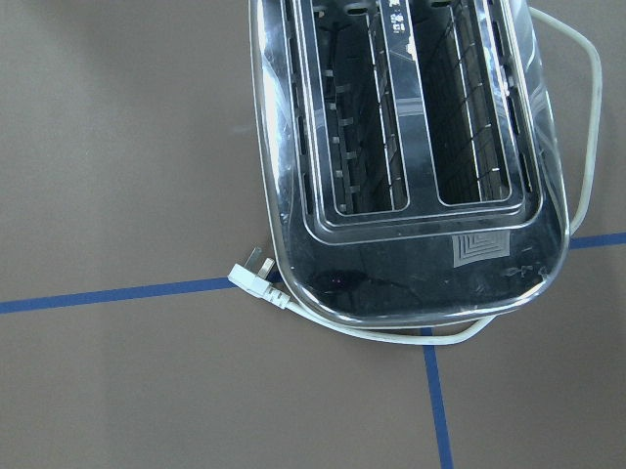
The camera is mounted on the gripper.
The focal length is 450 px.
<question>I'd like to know how much farther the point at [602, 296] is than the point at [376, 55] from where the camera is. In centimeters, please.</question>
<answer>14.2 cm.</answer>
<question>I'd like to know how much farther the point at [51, 38] is than the point at [402, 196] from where the camera is. In centimeters, please.</question>
<answer>20.7 cm.</answer>
<question>I'd like to know how much farther the point at [360, 449] is than the point at [476, 26] from where the camera is. In centimeters, please.</question>
<answer>12.8 cm.</answer>
<question>Taking depth into account, what's the distance between the point at [360, 449] and the point at [51, 38] in centimeters?</question>
<answer>48.0 cm.</answer>
